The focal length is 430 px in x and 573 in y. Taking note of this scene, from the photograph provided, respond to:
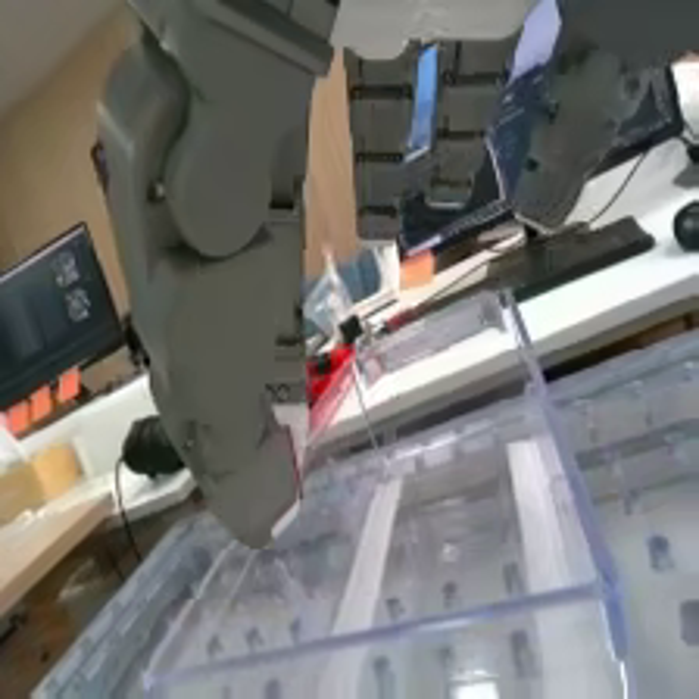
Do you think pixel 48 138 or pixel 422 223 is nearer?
pixel 422 223

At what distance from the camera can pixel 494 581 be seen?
0.162 m

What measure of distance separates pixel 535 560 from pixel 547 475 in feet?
0.137

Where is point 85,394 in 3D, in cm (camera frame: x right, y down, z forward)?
(-94.0, 12.3, 148.7)

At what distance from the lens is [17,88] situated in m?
2.954

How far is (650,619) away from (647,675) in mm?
16

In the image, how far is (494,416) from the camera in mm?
257

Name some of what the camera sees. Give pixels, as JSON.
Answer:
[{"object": "clear plastic container", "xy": [391, 635]}]

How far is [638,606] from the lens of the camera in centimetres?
13.2

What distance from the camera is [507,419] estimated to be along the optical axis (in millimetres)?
252

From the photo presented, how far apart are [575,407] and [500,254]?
2.587 ft

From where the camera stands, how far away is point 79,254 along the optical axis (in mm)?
1377

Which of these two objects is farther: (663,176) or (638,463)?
(663,176)

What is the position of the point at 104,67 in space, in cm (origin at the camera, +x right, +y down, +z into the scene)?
(-170.1, -144.5, 288.8)

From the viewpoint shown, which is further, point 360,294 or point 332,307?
point 360,294

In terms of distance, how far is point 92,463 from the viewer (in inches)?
42.75

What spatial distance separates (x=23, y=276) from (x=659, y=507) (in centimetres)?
171.6

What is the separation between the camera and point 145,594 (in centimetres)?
29.0
